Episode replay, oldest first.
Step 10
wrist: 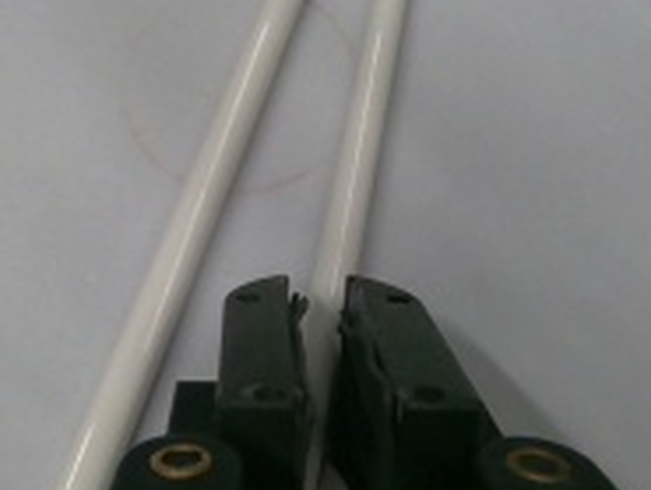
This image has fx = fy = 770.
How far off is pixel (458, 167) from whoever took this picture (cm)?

12.0

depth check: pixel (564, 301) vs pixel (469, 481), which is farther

pixel (564, 301)

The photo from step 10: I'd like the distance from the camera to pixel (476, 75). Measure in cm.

12.5

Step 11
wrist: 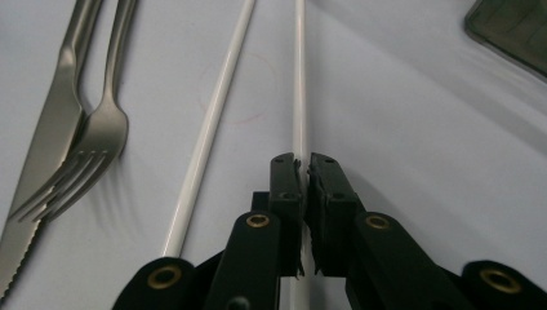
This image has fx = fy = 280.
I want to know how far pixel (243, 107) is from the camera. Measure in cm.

12.9

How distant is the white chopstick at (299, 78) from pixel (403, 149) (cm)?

5.5

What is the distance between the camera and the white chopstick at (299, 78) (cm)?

13.0

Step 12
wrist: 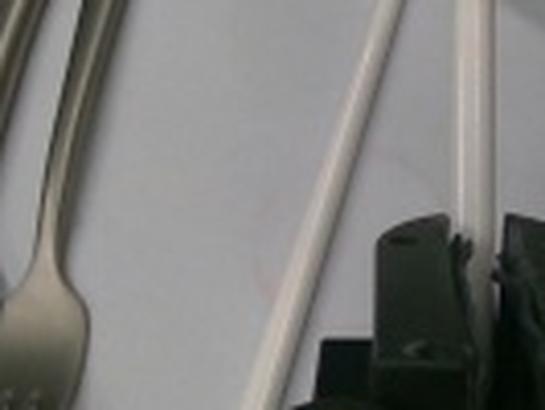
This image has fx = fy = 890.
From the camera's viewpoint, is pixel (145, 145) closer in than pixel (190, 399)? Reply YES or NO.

NO

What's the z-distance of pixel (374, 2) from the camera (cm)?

19.7

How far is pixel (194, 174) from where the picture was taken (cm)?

19.1

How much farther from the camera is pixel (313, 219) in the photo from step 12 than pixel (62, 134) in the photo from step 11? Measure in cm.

4.8

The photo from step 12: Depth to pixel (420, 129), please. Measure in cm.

18.0

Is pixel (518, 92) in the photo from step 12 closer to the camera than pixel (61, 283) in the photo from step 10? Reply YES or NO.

NO

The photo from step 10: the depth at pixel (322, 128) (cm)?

12.1

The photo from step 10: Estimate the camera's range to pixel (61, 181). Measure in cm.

11.7

